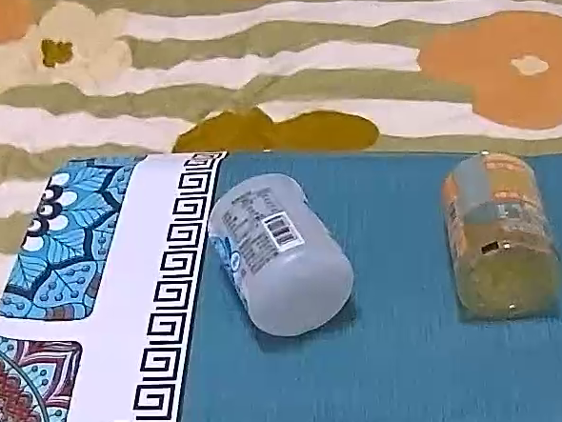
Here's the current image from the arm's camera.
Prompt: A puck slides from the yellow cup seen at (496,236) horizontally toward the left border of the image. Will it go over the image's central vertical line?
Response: yes

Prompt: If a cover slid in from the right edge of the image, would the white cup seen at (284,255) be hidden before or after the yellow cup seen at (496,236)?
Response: after

